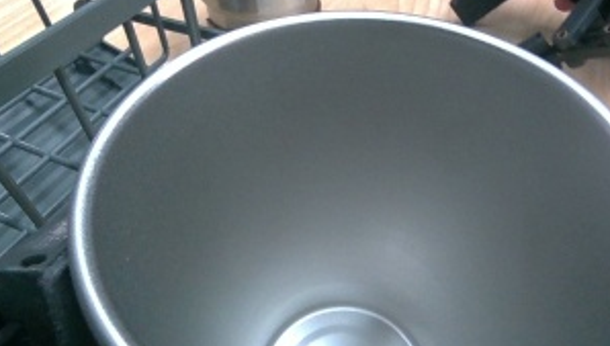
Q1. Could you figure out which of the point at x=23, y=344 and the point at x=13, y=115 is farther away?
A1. The point at x=13, y=115

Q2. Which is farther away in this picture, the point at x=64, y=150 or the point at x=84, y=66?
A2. The point at x=84, y=66

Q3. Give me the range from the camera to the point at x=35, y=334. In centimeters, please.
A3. 6.6 centimetres

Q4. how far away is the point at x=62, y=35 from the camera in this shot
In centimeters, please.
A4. 11.9 centimetres

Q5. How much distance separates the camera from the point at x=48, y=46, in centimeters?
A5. 11.6 centimetres

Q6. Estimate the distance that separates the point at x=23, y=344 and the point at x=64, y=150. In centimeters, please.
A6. 14.6 centimetres

